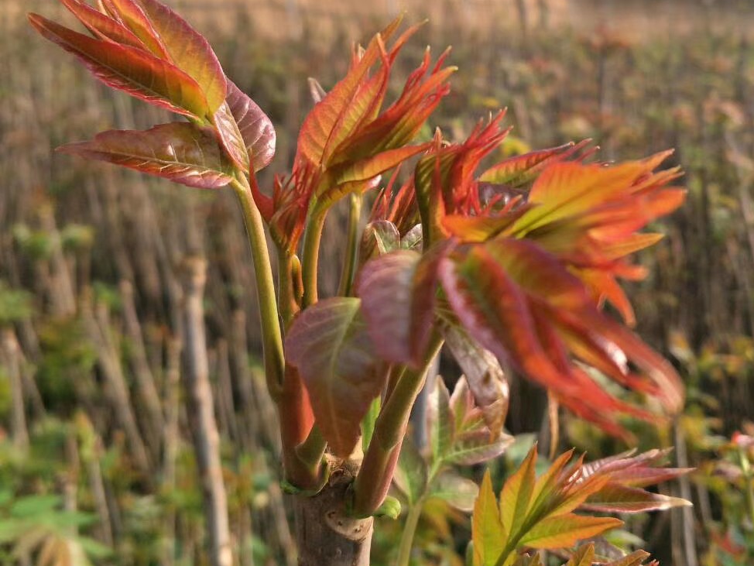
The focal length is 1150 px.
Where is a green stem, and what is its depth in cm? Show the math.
Location: (263, 289)
Edges: (241, 176), (277, 400)
Apparent size = √((277 − 241)² + (400 − 176)²) = 227 px
Real size ≈ 5.8 cm
Depth = focal length × real size / apparent size = 1150 × 5.8 / 227 = 29.4 cm
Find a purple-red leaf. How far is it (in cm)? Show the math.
Location: (162, 152)
Edges: (62, 145), (229, 164)
Apparent size = √((229 − 62)² + (164 − 145)²) = 168 px
Real size ≈ 4.2 cm
Depth = focal length × real size / apparent size = 1150 × 4.2 / 168 = 28.8 cm
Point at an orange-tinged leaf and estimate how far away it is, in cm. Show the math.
Location: (128, 70)
Edges: (29, 16), (207, 108)
Apparent size = √((207 − 29)² + (108 − 16)²) = 200 px
Real size ≈ 4.9 cm
Depth = focal length × real size / apparent size = 1150 × 4.9 / 200 = 28.2 cm
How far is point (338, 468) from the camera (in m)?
0.303
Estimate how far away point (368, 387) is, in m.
0.248
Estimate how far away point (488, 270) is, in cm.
23.8
